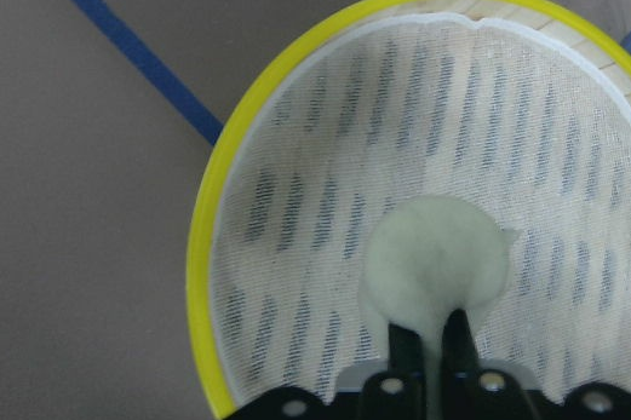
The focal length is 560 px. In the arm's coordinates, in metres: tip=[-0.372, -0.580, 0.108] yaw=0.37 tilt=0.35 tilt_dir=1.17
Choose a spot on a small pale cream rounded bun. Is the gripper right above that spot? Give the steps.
Small pale cream rounded bun: pixel (436, 262)
Spot straight below the gripper: (365, 301)
Offset right in the picture ≈ 0.001 m
Offset up in the picture ≈ 0.022 m
Picture right, in the arm's axes = (cos(yaw), sin(yaw)) = (cos(0.37), sin(0.37)) = (0.932, 0.362)
Picture up, in the arm's axes = (-sin(yaw), cos(yaw)) = (-0.362, 0.932)
Move = offset right · picture right + offset up · picture up = 0.001 · (0.932, 0.362) + 0.022 · (-0.362, 0.932) = (-0.007, 0.021) m
New position = tip + move = (-0.372, -0.580) + (-0.007, 0.021) = (-0.379, -0.559) m
Distance to move = √((-0.007)² + 0.021²) = 0.022 m
Lined up (within 0.02 m)? 0.022 ≥ 0.02, so no
